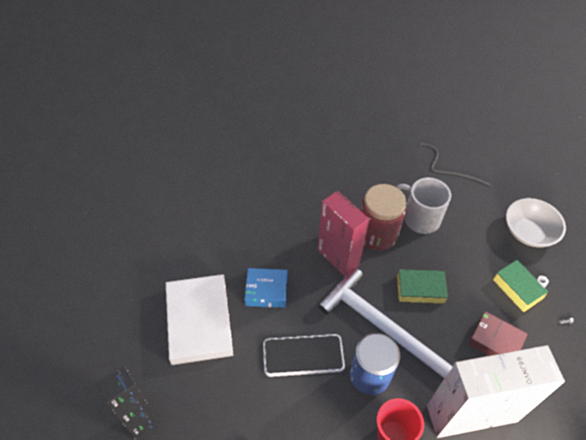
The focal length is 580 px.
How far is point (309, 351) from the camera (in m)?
1.078
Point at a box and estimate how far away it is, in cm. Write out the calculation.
Position in the image: (265, 288)
Opposite edges: (246, 287), (286, 288)
Size in the image = √((286 - 246)² + (288 - 287)²) = 40 px
Real size ≈ 7.7 cm
Depth = focal length × real size / size in the image = 580 × 7.7 / 40 = 111.7 cm
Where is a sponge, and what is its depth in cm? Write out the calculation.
Position in the image: (520, 285)
Opposite edges: (503, 267), (535, 301)
Size in the image = √((535 - 503)² + (301 - 267)²) = 47 px
Real size ≈ 8.8 cm
Depth = focal length × real size / size in the image = 580 × 8.8 / 47 = 108.6 cm
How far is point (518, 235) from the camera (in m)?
1.242
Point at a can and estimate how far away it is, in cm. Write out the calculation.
Position in the image: (374, 363)
Opposite edges: (354, 357), (394, 370)
Size in the image = √((394 - 354)² + (370 - 357)²) = 42 px
Real size ≈ 6.9 cm
Depth = focal length × real size / size in the image = 580 × 6.9 / 42 = 95.3 cm
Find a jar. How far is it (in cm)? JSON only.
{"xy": [383, 215], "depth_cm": 111.9}
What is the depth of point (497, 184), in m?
1.327
